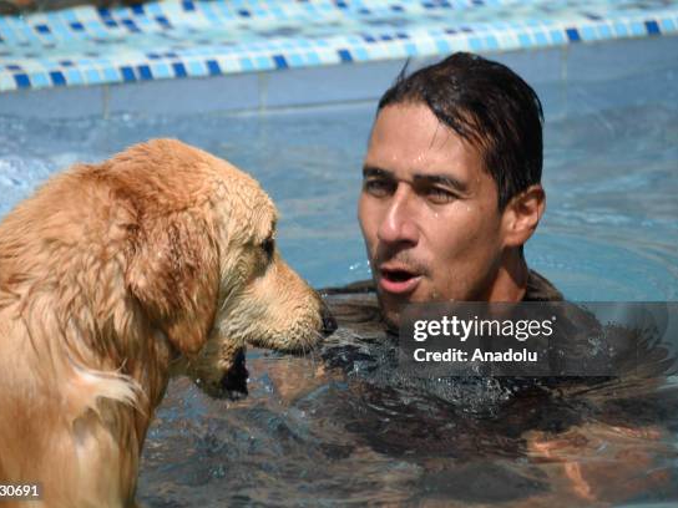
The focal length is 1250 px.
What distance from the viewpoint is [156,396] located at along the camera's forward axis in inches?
144

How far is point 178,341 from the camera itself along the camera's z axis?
137 inches

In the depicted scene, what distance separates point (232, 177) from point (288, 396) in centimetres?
144

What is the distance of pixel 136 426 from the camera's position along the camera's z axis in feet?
11.7

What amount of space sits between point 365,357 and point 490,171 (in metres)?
0.87

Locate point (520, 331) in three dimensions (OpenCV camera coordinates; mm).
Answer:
(691, 297, 4774)

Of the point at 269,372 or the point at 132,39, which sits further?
the point at 132,39

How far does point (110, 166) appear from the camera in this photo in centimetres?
359

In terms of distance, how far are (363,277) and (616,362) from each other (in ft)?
8.06

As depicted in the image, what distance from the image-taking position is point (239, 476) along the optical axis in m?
4.36

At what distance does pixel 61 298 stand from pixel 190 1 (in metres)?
7.37

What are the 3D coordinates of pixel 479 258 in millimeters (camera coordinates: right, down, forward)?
(532, 17, 4754)

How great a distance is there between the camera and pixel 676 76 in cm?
963

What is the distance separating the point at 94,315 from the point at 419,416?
1.65 meters

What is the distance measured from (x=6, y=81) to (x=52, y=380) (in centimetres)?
575

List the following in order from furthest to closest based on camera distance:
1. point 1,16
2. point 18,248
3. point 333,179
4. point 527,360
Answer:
point 1,16
point 333,179
point 527,360
point 18,248

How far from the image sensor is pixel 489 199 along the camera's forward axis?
4.72m

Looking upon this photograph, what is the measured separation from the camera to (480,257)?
15.6 feet

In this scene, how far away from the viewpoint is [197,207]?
3501 millimetres

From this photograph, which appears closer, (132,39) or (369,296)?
(369,296)

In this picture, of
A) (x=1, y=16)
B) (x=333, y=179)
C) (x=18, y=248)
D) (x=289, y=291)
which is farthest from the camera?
(x=1, y=16)

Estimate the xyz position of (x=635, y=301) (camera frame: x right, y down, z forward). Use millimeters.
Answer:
(1417, 230, 6006)

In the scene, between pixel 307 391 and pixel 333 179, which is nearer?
pixel 307 391
